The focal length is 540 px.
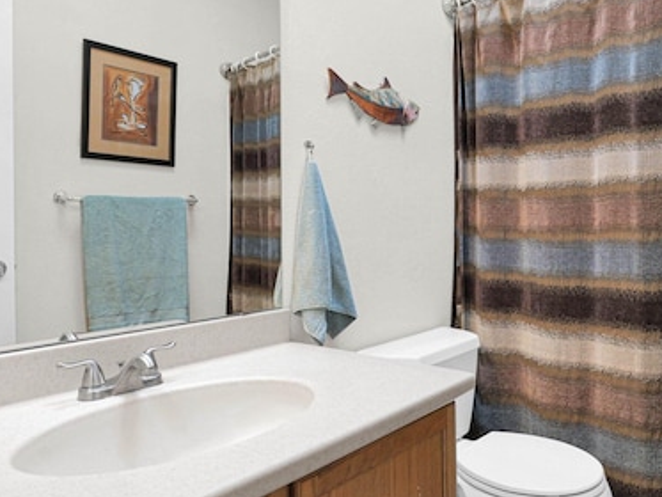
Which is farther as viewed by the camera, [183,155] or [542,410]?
[542,410]

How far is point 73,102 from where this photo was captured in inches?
43.1

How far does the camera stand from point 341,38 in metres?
1.55

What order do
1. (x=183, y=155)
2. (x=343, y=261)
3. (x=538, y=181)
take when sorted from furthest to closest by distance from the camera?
(x=538, y=181), (x=343, y=261), (x=183, y=155)

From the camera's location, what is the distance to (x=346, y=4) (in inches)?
61.6

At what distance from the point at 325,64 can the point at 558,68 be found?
0.81 metres

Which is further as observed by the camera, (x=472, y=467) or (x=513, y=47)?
(x=513, y=47)

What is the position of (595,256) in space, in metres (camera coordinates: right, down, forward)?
(0.85, 0.03, 1.64)

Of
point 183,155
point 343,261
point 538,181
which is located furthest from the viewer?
point 538,181

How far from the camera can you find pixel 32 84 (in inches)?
41.2

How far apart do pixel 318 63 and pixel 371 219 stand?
49 centimetres

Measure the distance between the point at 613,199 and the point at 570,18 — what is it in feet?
2.05

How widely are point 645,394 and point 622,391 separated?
7cm

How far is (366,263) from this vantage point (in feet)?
5.52

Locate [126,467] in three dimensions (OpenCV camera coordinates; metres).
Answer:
(-0.35, 0.38, 1.02)

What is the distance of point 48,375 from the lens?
1.09 metres

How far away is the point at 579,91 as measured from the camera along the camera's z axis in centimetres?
167

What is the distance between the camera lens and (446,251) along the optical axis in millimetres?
2005

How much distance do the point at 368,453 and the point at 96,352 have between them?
0.60 meters

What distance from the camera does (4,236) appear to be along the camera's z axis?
1.03 metres

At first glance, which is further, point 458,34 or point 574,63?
point 458,34

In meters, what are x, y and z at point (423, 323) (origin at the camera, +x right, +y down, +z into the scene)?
(0.34, 0.27, 1.92)

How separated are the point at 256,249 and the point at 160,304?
0.26m
